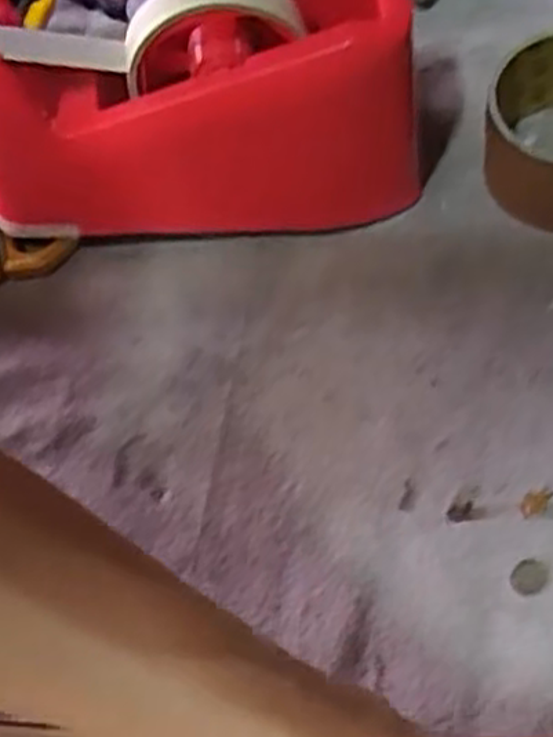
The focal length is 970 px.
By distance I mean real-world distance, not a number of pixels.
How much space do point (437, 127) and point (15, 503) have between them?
1.080 ft

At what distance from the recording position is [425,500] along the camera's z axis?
0.413 meters

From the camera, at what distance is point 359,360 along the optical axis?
45.2 cm

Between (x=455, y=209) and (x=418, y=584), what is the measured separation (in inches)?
7.90

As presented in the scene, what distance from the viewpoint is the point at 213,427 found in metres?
0.447

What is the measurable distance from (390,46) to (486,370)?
0.145 m

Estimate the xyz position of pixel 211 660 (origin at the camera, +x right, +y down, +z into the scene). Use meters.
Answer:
(-0.019, 0.087, 0.285)

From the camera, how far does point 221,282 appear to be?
487 millimetres

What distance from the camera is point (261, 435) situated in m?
0.442

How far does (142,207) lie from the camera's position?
491 mm

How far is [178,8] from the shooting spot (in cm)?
42.4

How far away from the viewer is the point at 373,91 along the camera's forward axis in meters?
0.437

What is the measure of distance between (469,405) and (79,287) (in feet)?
0.672

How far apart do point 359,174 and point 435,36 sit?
12.5 cm

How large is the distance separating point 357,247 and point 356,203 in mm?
21

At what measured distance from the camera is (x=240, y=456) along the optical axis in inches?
17.21

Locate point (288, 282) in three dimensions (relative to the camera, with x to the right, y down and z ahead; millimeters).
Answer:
(7, -41, 482)

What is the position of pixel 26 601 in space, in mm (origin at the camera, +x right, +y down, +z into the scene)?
(-70, 66, 277)
